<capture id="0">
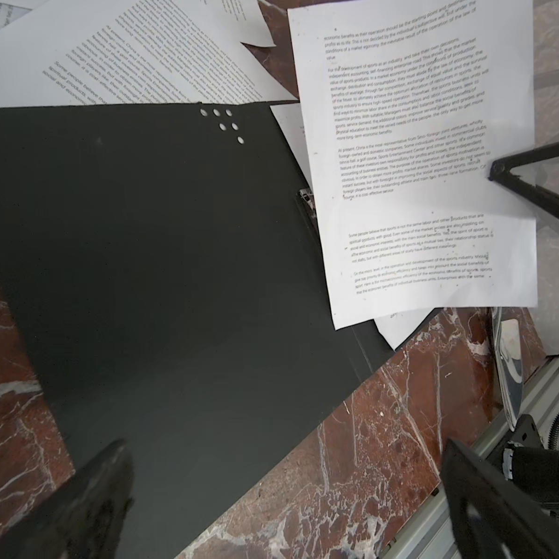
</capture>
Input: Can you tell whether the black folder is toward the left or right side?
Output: left
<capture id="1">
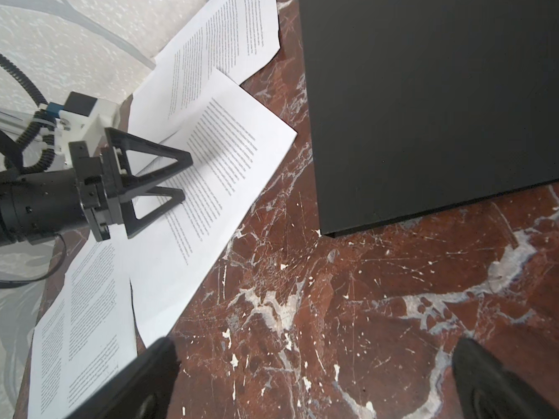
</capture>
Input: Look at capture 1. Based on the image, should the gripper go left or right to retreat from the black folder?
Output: left
